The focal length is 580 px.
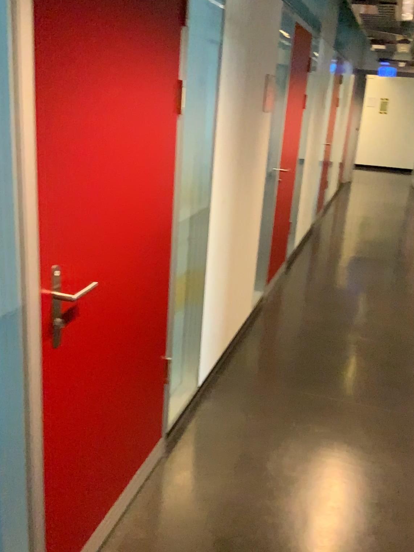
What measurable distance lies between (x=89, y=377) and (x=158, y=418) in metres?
0.78

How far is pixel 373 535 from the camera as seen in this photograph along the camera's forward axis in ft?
7.29

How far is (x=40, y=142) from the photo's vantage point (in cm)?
135

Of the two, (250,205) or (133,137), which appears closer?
(133,137)

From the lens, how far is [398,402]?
3256 millimetres

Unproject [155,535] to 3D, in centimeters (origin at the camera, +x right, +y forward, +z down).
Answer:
(-19, 216, 97)

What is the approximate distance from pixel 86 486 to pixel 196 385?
4.28ft

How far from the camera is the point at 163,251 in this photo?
2257 mm

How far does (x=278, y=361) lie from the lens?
3.66m

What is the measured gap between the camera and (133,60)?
68.6 inches

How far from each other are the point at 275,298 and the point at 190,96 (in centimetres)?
268

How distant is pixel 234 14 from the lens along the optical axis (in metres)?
2.75

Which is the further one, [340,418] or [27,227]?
[340,418]

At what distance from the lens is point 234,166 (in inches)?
122

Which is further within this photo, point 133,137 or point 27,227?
point 133,137

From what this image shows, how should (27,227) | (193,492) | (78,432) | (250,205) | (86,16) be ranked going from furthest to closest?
1. (250,205)
2. (193,492)
3. (78,432)
4. (86,16)
5. (27,227)

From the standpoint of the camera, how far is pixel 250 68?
3.14 metres

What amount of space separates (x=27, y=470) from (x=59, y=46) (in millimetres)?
1081

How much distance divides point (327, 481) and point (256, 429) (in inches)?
19.0

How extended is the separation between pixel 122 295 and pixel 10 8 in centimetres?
96

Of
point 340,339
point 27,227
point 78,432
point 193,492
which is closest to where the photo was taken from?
point 27,227

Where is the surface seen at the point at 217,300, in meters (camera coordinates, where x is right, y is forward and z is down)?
(0.06, 3.22, 0.14)

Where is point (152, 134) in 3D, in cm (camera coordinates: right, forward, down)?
(-18, 199, -48)
